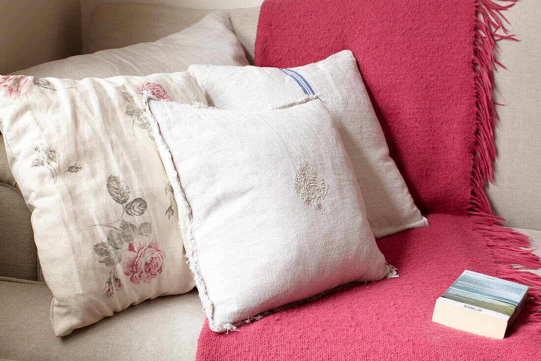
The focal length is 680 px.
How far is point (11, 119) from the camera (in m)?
1.25
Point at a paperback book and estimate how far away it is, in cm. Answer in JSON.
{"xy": [480, 305], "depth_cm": 124.0}
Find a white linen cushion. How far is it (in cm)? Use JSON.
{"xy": [265, 205], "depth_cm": 128.1}
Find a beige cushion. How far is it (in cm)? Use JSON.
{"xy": [155, 53], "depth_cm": 173.4}
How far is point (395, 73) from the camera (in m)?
1.79
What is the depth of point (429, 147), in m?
1.80
